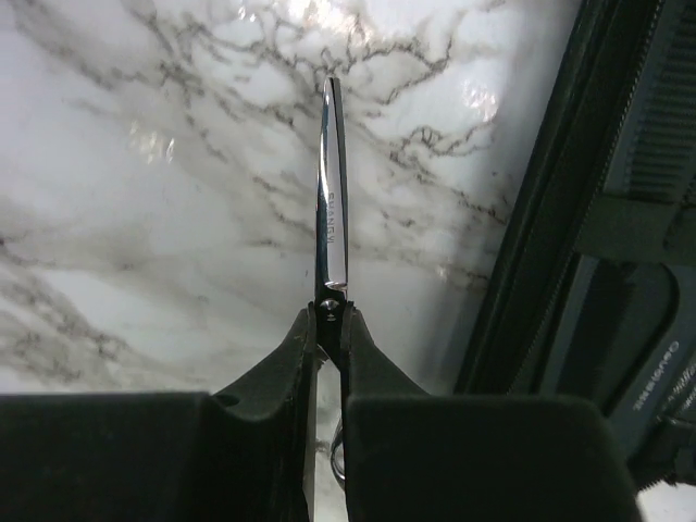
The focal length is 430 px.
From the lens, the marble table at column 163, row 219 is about 14.9 cm away.
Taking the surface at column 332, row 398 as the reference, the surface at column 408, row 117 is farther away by 6.0 cm.
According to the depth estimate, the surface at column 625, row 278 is 13.7 cm from the camera.
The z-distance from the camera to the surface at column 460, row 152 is 14.0 cm.
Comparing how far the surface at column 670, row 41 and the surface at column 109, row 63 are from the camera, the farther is the surface at column 109, row 63.
